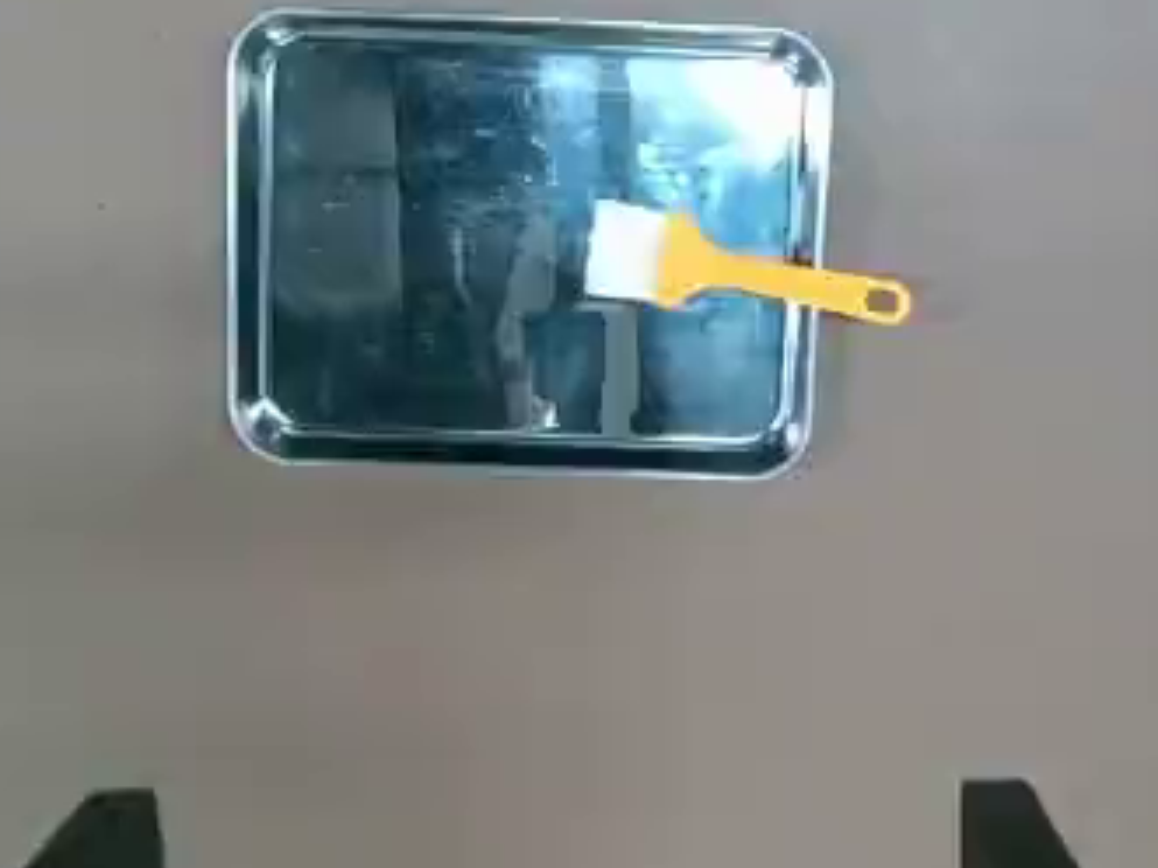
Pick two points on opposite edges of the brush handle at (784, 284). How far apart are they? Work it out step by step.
True span ≈ 9.1 cm
Opposite edges: (715, 273), (908, 305)
Span in pixels = √((908 - 715)² + (305 - 273)²) = 196 px
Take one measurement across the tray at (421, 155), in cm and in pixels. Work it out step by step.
True span ≈ 20.4 cm
Opposite edges: (516, 466), (532, 22)
Span in pixels = √((532 - 516)² + (466 - 22)²) = 444 px
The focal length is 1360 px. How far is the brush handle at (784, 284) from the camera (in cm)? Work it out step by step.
Distance from the camera = focal length · true span / span in pixels = 1360 · 9.1 / 196 = 63.1 cm
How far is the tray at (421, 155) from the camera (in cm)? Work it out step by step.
Distance from the camera = focal length · true span / span in pixels = 1360 · 20.4 / 444 = 62.5 cm
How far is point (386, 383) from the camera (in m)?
0.63
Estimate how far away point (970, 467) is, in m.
0.64
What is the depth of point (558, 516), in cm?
64.3
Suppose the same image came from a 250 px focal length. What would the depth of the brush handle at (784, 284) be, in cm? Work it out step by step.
Distance from the camera = focal length · true span / span in pixels = 250 · 9.1 / 196 = 11.6 cm
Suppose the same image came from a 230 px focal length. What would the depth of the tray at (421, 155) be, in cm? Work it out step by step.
Distance from the camera = focal length · true span / span in pixels = 230 · 20.4 / 444 = 10.6 cm
